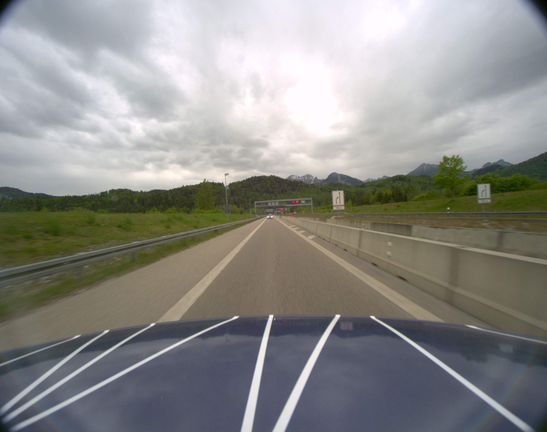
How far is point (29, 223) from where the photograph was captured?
991 cm

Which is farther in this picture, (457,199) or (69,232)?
(457,199)

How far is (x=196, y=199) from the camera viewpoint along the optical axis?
58.3 metres

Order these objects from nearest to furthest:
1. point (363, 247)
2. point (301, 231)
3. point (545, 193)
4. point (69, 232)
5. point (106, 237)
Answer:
point (363, 247)
point (69, 232)
point (106, 237)
point (301, 231)
point (545, 193)

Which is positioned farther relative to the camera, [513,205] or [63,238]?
[513,205]

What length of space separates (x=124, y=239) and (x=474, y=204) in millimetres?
37713

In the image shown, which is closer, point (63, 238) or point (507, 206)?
point (63, 238)

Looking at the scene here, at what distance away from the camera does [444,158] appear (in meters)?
29.6

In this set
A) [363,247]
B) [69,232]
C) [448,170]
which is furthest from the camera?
[448,170]

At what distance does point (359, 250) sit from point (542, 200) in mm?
26732

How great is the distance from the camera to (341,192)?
842 inches

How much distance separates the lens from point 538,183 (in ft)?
85.0

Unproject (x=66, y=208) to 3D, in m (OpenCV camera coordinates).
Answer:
(-19.88, -0.73, 18.71)

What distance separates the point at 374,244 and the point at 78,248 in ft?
40.7

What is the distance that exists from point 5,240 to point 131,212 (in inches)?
471

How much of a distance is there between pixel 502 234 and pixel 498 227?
1.09 m

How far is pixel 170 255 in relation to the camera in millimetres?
8577

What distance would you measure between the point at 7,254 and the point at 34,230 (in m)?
3.42

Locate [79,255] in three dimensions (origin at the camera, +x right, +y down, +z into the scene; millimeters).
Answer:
(-8481, 1726, 8521)

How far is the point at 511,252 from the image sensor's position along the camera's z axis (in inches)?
212

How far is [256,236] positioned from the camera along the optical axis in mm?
15321

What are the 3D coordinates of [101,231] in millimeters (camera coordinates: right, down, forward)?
(-10645, 985, 12053)

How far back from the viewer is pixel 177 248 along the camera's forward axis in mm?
9977
